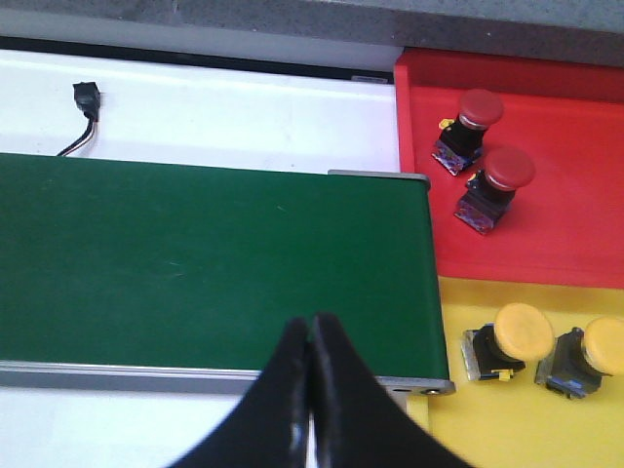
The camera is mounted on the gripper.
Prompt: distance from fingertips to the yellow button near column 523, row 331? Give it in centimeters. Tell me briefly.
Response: Right now, the yellow button near column 523, row 331 is 22.9 cm from the gripper tips.

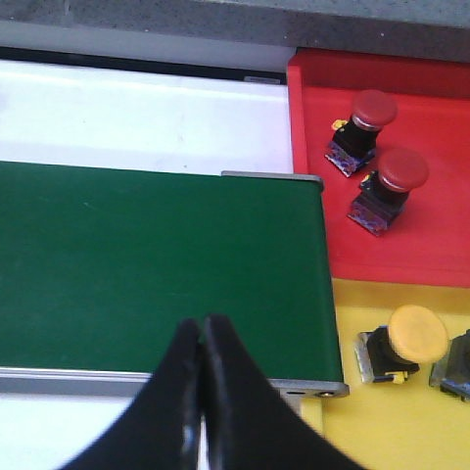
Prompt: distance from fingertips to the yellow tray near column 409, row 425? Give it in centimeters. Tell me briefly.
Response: Right now, the yellow tray near column 409, row 425 is 29.1 cm from the gripper tips.

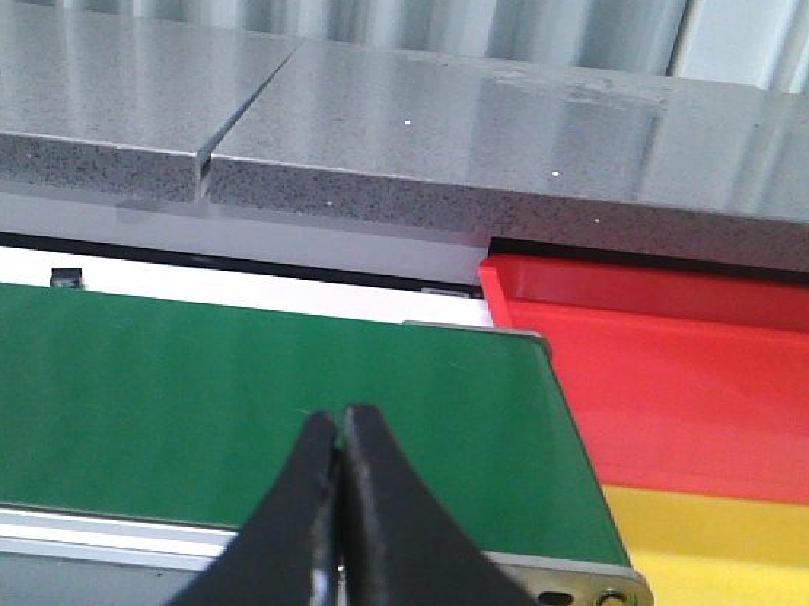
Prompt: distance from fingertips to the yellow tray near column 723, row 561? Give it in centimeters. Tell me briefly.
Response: Right now, the yellow tray near column 723, row 561 is 30.3 cm from the gripper tips.

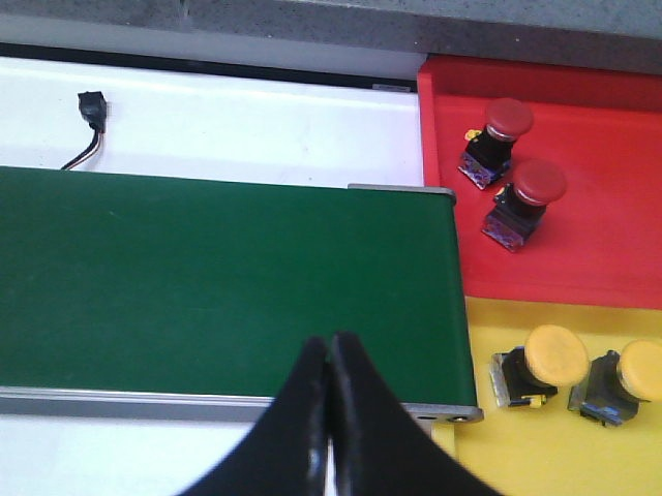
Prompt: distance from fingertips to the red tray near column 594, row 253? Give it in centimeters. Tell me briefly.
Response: Right now, the red tray near column 594, row 253 is 37.7 cm from the gripper tips.

